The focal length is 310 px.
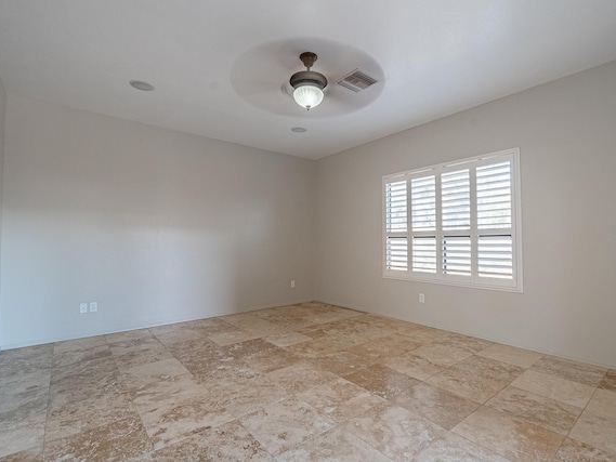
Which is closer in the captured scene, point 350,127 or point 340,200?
point 350,127

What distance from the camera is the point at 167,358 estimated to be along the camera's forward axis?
3.12 metres

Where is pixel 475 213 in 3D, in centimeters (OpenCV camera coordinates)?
(202, -21, 357)

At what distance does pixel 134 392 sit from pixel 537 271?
3.88 m

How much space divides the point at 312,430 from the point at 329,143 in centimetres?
422

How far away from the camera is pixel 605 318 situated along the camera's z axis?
2.66 meters

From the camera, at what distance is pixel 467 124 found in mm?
3702

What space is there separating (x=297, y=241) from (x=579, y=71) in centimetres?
450

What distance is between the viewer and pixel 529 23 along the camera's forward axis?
222cm

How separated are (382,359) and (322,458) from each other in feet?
4.96

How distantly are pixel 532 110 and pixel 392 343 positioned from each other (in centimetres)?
295

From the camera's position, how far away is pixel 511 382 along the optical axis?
2.44 m

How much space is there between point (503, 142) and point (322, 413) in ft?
11.0

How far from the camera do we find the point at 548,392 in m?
2.27

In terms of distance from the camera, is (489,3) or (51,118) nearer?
(489,3)

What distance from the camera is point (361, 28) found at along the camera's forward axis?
92.2 inches

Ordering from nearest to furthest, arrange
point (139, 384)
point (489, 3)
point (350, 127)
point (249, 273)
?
point (489, 3), point (139, 384), point (350, 127), point (249, 273)

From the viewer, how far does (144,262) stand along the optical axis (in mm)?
4299

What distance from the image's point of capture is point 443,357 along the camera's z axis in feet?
9.85

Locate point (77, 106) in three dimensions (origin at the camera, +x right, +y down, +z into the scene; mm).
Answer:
(-2783, -1508, 3835)

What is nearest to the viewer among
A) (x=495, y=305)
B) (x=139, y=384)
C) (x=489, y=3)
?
(x=489, y=3)

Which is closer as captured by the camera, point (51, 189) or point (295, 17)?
point (295, 17)

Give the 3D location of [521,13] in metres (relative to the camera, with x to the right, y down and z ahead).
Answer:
(1.54, -1.57, 2.13)
